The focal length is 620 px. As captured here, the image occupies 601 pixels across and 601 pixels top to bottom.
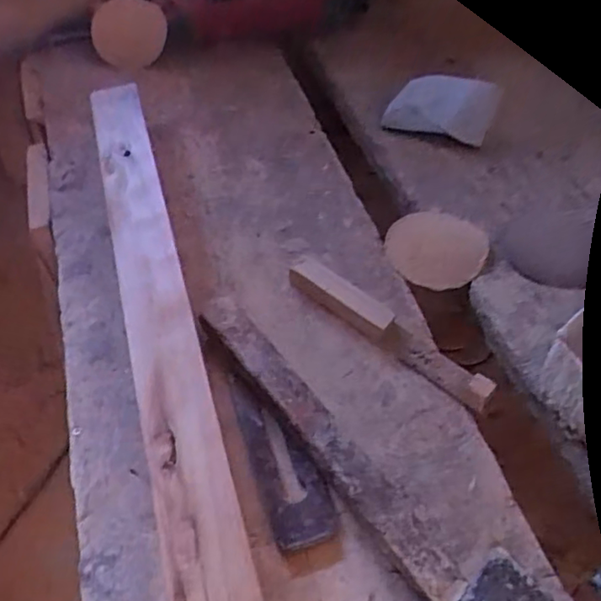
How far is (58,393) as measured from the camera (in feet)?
4.282

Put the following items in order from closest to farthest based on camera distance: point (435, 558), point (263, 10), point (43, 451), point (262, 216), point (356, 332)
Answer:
point (435, 558)
point (356, 332)
point (262, 216)
point (263, 10)
point (43, 451)

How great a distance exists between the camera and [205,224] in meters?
0.629

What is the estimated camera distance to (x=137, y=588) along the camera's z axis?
40.9 cm

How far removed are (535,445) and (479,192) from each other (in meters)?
0.676

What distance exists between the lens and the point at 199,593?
1.148ft

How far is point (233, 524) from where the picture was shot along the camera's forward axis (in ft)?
1.225

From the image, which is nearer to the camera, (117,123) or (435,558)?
(435,558)

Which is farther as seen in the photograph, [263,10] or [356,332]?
[263,10]

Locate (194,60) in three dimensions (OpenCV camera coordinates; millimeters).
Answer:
(-145, -326, 837)

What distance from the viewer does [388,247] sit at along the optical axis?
0.586 metres

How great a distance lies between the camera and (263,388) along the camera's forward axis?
46.6 cm

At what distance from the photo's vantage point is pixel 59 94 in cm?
86.3

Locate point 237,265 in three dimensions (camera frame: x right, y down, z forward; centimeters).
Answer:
(-6.0, -3.3, 58.9)

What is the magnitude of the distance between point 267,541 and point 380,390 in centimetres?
14.7

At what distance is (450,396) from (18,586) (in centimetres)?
90.8

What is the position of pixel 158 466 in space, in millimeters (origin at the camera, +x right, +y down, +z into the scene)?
(-92, 108, 400)

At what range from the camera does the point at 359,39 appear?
0.806 m

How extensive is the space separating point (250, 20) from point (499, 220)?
17.59 inches

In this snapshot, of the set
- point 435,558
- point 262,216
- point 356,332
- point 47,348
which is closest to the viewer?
point 435,558

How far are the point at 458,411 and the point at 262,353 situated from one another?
0.159 metres

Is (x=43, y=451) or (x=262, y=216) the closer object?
(x=262, y=216)

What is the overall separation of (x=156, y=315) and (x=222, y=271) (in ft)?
0.401
